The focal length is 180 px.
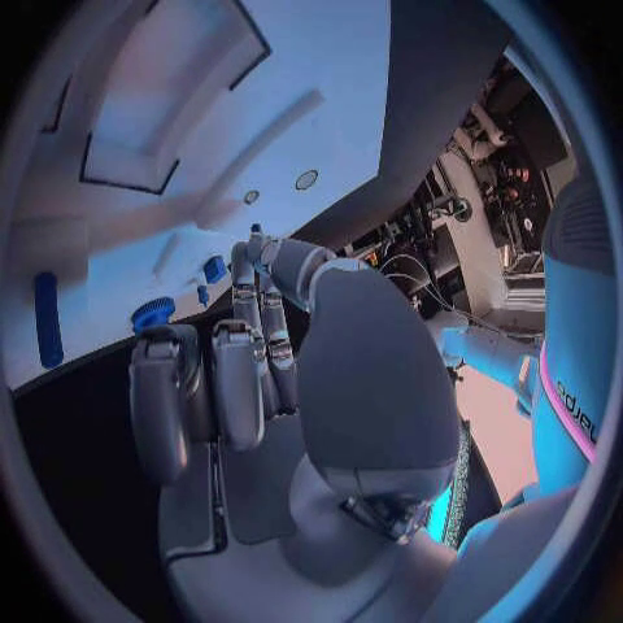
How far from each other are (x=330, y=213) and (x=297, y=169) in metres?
0.15

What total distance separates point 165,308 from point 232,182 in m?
0.17

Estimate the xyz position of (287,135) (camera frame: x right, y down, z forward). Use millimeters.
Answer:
(-13, -88, 89)

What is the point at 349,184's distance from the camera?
0.20 m

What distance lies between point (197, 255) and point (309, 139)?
0.428ft

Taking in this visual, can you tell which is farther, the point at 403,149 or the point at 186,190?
the point at 403,149

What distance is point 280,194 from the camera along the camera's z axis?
14.1cm

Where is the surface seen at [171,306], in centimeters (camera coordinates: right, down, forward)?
(-18.2, -0.3, 19.1)

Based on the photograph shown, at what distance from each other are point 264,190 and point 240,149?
43 millimetres

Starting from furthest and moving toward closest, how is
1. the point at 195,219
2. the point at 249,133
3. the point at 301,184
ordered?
the point at 301,184 → the point at 195,219 → the point at 249,133

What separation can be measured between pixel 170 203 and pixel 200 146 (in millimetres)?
39

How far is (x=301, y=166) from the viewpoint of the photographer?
0.12m

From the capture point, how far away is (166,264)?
0.420 feet

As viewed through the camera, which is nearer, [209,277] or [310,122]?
[310,122]

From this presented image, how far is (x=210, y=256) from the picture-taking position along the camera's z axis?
16.3cm

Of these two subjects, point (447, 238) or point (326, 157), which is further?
point (447, 238)

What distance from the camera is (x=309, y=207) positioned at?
0.657ft

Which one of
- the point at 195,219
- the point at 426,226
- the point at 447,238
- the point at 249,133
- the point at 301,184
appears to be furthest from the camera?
the point at 447,238

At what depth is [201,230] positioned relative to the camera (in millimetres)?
124

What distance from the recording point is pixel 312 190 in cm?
16.5

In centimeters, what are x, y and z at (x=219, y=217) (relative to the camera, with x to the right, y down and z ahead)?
(-7.1, -6.0, 12.3)

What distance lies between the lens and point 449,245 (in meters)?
1.13

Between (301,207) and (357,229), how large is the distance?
327 mm
